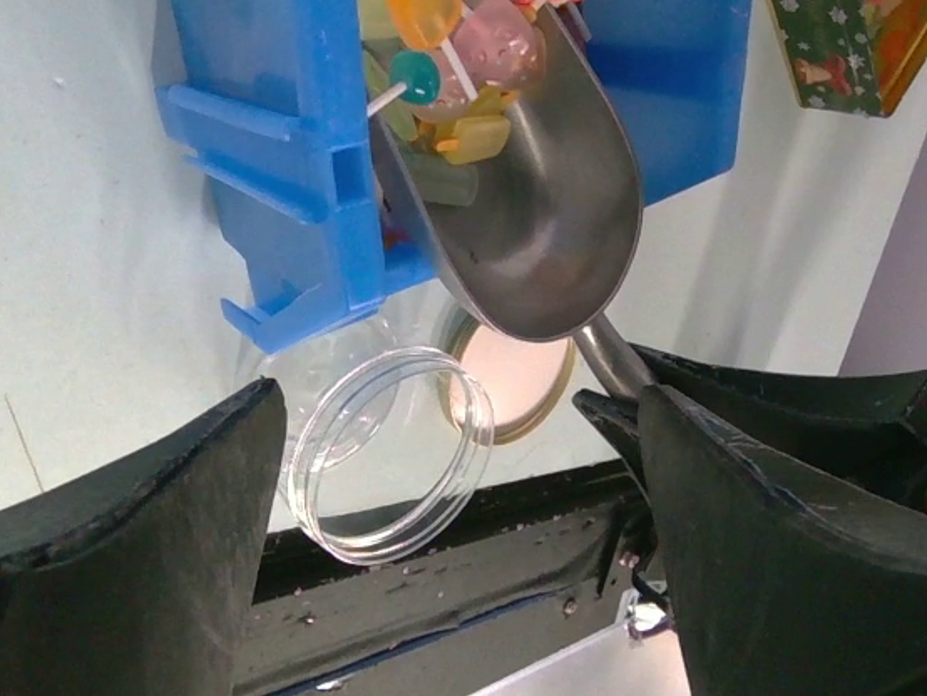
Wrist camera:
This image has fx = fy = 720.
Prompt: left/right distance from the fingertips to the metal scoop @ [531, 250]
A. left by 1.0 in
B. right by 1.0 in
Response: B

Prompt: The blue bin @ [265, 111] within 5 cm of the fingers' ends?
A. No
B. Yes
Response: A

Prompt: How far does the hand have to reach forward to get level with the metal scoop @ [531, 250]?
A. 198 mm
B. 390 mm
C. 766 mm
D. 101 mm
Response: D

